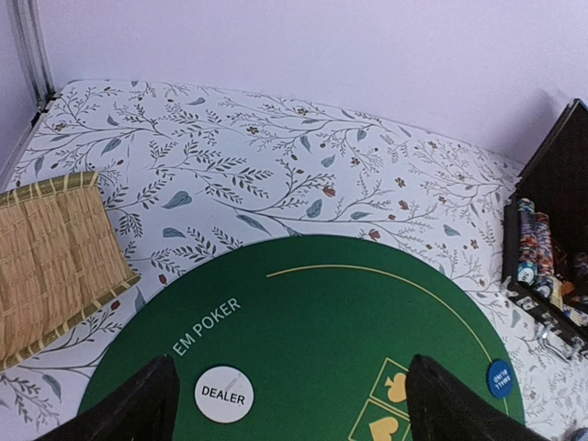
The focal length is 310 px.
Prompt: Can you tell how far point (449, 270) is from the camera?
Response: about 356 mm

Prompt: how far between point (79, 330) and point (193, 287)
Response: about 112 mm

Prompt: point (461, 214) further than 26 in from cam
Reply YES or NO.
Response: NO

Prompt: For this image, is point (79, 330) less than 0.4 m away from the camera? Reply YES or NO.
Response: YES

